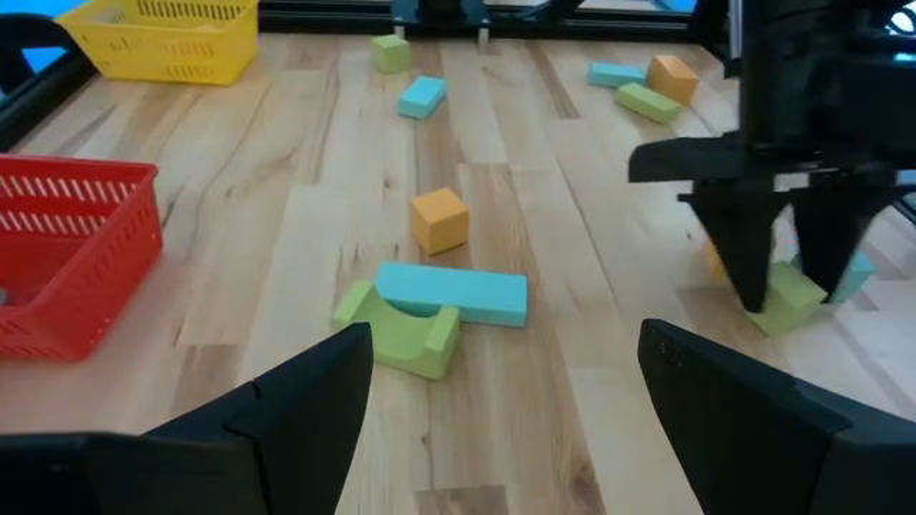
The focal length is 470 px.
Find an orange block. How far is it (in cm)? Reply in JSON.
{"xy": [440, 215], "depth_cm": 30.1}
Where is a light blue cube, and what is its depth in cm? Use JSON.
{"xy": [611, 76], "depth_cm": 51.7}
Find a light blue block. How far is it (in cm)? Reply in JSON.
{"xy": [421, 97], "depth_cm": 44.5}
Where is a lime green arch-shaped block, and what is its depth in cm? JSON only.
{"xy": [415, 341], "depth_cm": 25.3}
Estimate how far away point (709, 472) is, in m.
0.081
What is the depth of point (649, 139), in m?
0.445
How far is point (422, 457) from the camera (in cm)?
22.0
